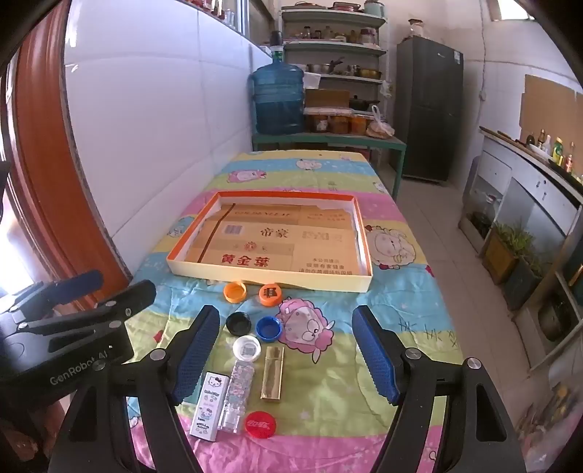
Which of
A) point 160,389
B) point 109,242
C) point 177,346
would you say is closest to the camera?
point 160,389

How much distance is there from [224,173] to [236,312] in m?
0.531

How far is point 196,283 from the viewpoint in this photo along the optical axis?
0.317 metres

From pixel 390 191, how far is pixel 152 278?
183.8 cm

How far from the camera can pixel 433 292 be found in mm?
285

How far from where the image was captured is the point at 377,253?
35.7 centimetres

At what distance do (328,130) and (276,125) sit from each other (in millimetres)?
279

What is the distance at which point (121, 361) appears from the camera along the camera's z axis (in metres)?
0.074

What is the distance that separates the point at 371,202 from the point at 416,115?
177.5 centimetres

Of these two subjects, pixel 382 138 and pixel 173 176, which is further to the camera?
pixel 382 138

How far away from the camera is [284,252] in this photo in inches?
14.19

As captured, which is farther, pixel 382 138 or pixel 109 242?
pixel 382 138

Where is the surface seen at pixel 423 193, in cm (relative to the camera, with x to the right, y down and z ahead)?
(123.2, -50.4, 172.0)

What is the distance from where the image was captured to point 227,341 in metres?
0.246

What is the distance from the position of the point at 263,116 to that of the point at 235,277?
3.406 feet

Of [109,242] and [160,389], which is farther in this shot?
[109,242]

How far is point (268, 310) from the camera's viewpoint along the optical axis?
280mm

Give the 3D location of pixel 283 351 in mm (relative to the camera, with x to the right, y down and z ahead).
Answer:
(-5, 116, 236)

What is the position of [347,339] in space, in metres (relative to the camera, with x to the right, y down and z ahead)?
(0.071, 0.106, 0.244)

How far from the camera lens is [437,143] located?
1.630 metres

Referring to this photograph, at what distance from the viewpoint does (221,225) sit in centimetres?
41.3

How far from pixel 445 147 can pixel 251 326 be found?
2373 millimetres

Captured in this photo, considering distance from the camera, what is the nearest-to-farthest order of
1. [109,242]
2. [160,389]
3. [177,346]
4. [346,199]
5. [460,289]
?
[160,389]
[177,346]
[109,242]
[346,199]
[460,289]
